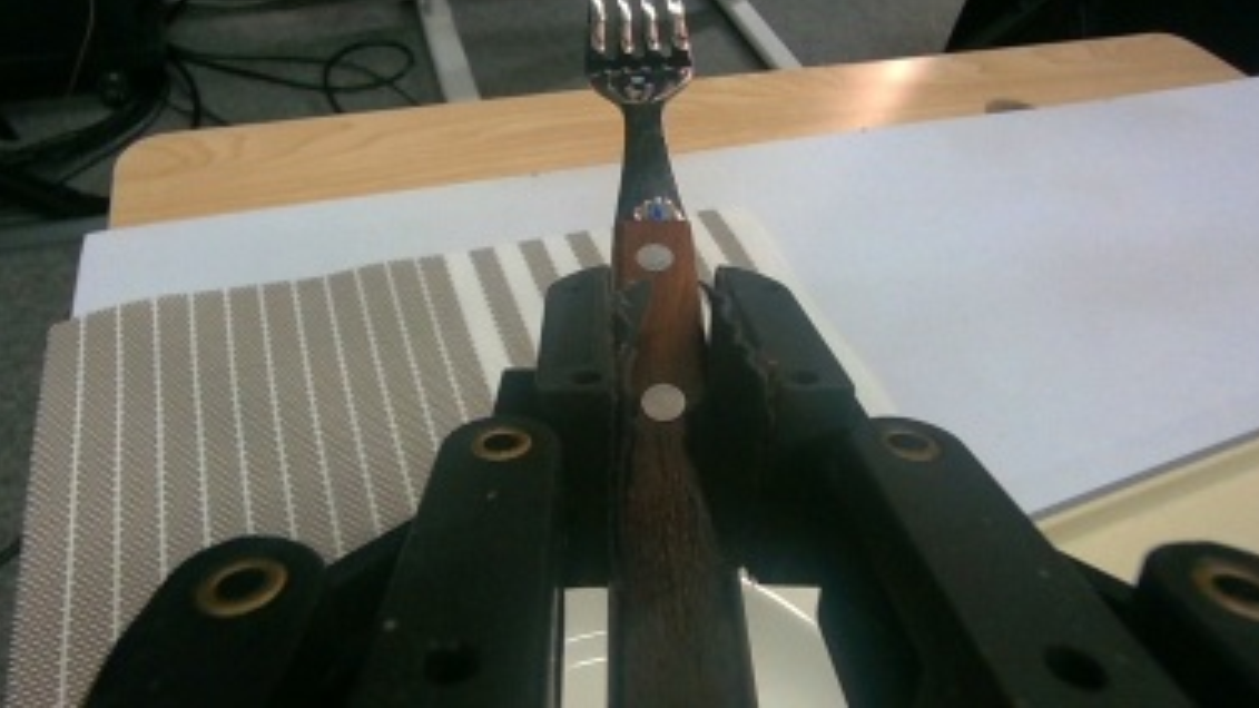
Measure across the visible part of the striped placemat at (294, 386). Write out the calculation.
True size ≈ 22.5 cm
Endpoints: (23, 538), (569, 234)
Size in pixels = √((569 - 23)² + (538 - 234)²) = 625 px
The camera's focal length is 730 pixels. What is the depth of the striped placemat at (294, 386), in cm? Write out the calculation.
Distance = focal length × true size / size in pixels = 730 × 22.5 / 625 = 26.3 cm
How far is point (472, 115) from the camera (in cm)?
42.4
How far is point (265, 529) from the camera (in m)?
0.232
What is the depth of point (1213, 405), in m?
0.312
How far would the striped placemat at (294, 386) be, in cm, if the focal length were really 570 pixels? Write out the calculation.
Distance = focal length × true size / size in pixels = 570 × 22.5 / 625 = 20.5 cm
